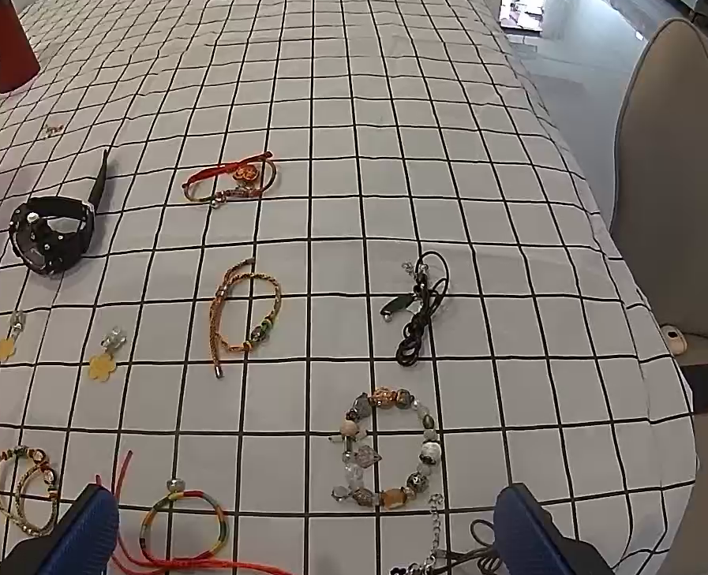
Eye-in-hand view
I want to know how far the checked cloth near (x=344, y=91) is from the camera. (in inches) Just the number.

18.2

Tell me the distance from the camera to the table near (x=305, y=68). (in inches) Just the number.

19.3

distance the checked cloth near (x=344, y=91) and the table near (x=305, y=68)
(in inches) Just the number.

2.6

